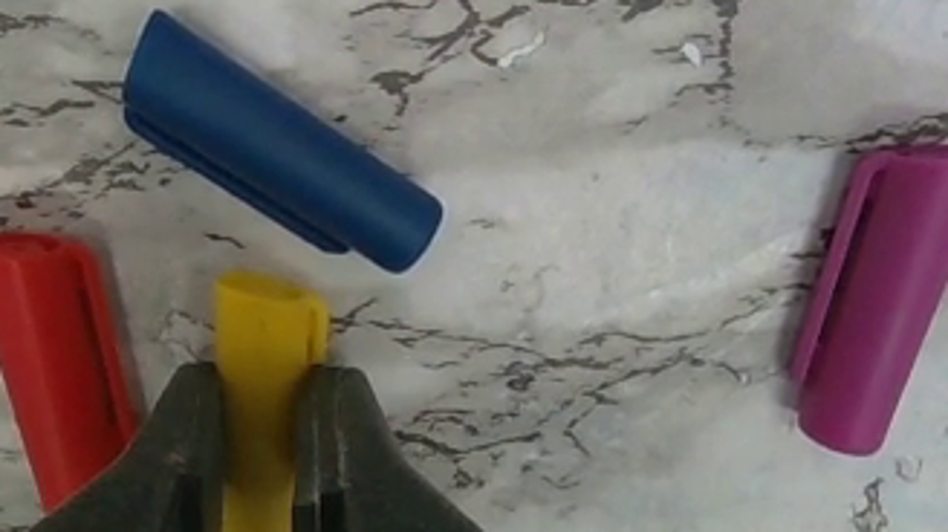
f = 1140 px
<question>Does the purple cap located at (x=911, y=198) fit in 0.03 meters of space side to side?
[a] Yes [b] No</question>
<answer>[a] Yes</answer>
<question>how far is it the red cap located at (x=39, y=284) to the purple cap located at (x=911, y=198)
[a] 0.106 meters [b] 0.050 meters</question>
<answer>[a] 0.106 meters</answer>
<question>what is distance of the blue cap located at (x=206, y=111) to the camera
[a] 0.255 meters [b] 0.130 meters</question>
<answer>[b] 0.130 meters</answer>
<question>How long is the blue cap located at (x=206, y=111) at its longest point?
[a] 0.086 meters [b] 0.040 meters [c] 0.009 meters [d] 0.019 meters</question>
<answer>[b] 0.040 meters</answer>
